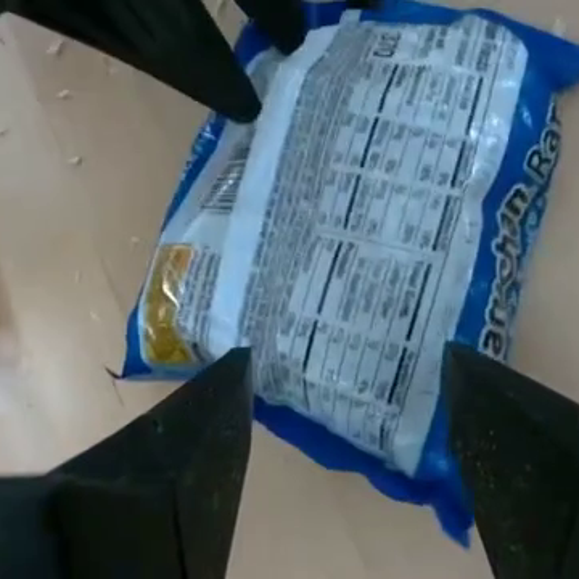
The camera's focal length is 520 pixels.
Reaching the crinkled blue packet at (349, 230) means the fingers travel 6 millimetres to the right, 19 millimetres up and 52 millimetres forward.
